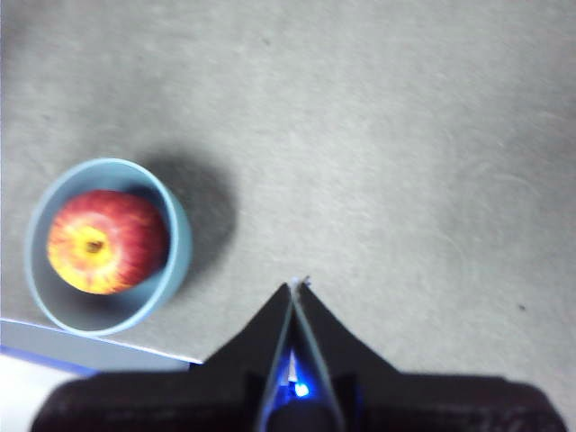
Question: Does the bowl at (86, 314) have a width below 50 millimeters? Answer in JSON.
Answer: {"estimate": false}

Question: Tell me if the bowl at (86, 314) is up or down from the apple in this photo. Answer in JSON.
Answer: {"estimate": "down"}

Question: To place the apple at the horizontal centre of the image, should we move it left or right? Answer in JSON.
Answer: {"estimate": "right"}

